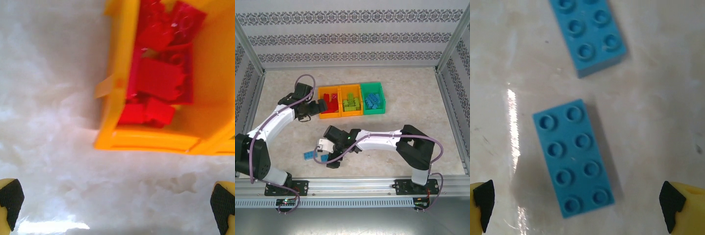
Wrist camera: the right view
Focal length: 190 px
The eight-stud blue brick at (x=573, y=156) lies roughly 1 in from the fingertips.
